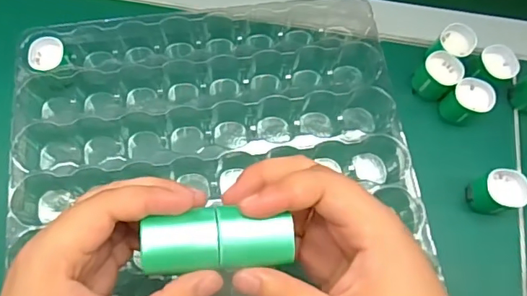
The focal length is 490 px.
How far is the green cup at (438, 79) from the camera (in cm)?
40.7
